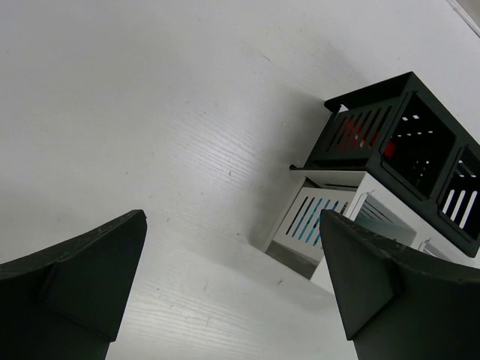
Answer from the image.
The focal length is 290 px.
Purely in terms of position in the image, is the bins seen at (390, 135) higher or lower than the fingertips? higher
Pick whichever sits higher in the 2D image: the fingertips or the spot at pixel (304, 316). the fingertips
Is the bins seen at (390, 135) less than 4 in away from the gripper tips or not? nope
